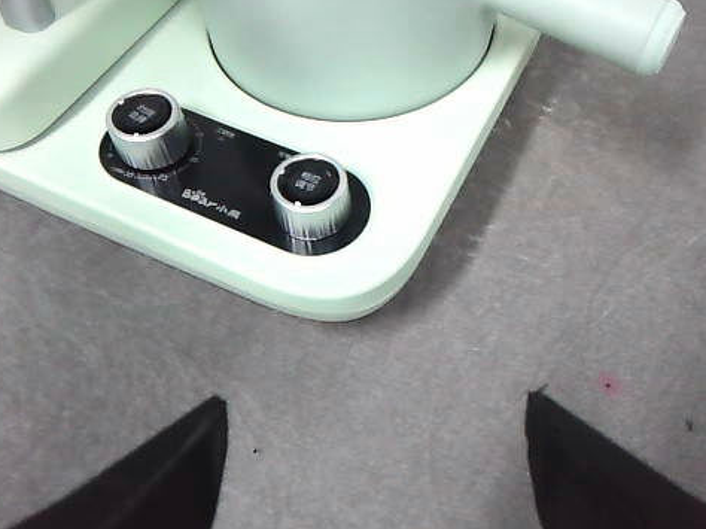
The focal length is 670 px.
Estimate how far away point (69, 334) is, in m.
0.327
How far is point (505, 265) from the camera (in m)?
0.346
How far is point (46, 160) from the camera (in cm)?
31.3
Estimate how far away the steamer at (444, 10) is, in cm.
28.7
